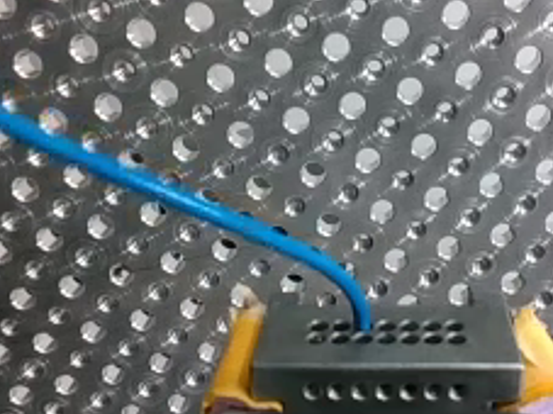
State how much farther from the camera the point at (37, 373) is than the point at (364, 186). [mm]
48 millimetres
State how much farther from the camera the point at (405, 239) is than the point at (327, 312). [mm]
143 millimetres
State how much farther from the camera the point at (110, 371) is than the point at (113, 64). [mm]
48 millimetres
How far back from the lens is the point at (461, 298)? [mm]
270 millimetres
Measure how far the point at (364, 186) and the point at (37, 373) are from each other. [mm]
153 millimetres
